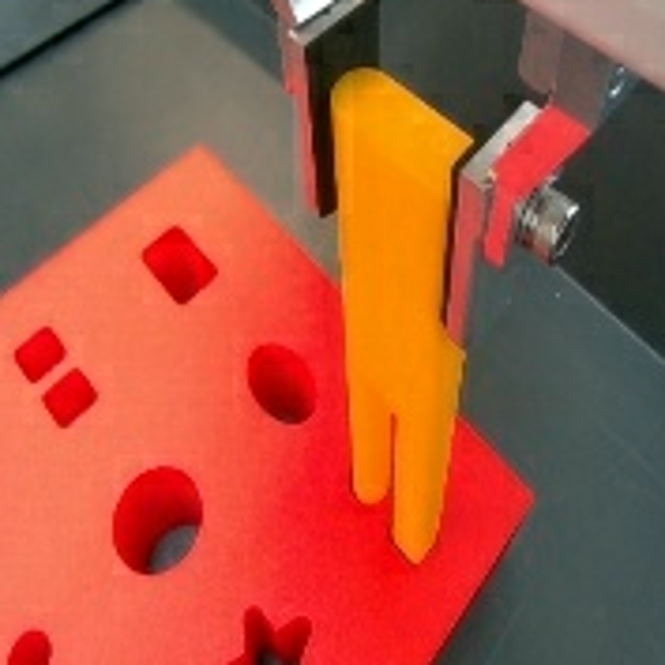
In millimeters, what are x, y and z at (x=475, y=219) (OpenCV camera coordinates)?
(27, -16, 108)

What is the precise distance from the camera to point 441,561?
0.772 ft

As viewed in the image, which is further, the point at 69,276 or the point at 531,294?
the point at 531,294

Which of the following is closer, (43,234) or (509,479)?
(509,479)

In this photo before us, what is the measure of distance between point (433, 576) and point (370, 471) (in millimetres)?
44

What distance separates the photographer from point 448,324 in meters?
0.130

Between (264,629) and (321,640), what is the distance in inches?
1.17

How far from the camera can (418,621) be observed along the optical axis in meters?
0.225

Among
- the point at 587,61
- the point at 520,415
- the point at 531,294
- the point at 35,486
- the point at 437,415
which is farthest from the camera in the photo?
the point at 531,294

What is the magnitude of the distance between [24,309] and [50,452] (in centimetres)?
6.2

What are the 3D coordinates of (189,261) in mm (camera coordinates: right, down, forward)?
(-75, -28, 319)

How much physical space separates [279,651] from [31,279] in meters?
0.181

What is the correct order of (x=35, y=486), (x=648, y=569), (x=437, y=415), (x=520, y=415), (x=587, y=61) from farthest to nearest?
(x=520, y=415)
(x=648, y=569)
(x=35, y=486)
(x=437, y=415)
(x=587, y=61)

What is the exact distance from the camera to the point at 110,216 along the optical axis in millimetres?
313

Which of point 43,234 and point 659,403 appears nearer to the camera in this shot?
point 659,403

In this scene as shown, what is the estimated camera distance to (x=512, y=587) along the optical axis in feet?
0.915

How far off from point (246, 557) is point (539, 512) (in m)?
0.154

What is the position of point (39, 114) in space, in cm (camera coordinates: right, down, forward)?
(-20.0, -11.2, 41.9)

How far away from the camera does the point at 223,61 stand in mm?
447

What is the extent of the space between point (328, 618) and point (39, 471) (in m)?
0.130

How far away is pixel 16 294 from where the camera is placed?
0.292m

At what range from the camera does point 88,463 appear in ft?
0.833

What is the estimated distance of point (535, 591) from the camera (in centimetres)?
27.8
